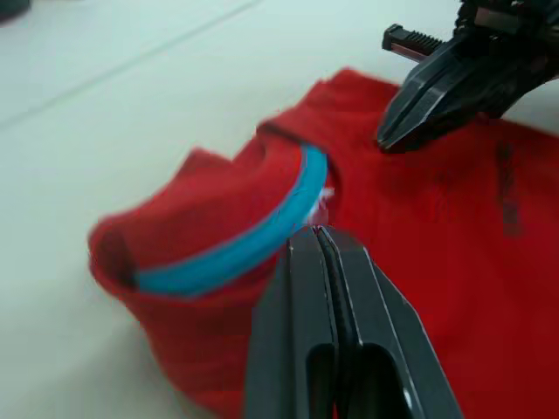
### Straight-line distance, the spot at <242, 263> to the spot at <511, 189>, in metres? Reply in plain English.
The distance of the spot at <242, 263> from the spot at <511, 189> is about 0.124 metres.

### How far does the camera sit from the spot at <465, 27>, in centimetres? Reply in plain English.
Looking through the camera, the spot at <465, 27> is about 15.9 centimetres away.

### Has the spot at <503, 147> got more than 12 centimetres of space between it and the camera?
yes

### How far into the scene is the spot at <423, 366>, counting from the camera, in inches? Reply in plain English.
The spot at <423, 366> is at a depth of 2.2 inches.

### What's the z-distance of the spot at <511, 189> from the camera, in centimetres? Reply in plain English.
The camera sees the spot at <511, 189> at a depth of 15.1 centimetres.

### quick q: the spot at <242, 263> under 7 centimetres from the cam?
no

